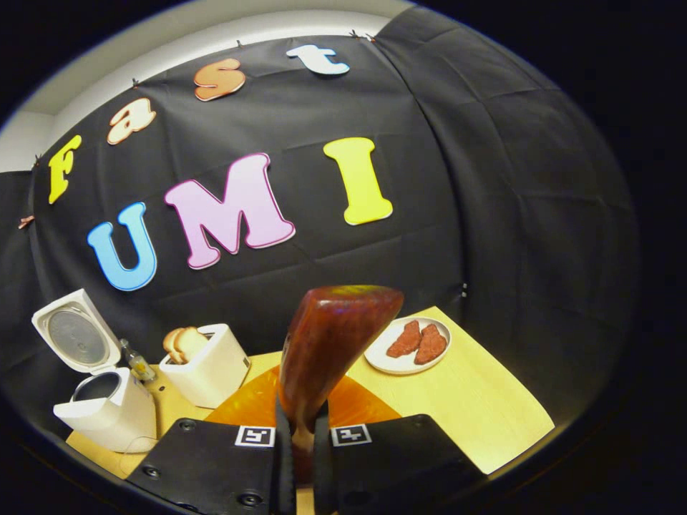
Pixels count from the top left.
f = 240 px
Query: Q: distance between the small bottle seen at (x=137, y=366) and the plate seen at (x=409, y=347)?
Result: 812 millimetres
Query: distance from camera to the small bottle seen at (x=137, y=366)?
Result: 422 millimetres
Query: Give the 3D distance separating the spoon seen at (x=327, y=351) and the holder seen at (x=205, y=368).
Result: 458 millimetres
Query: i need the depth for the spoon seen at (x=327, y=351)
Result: 70 millimetres
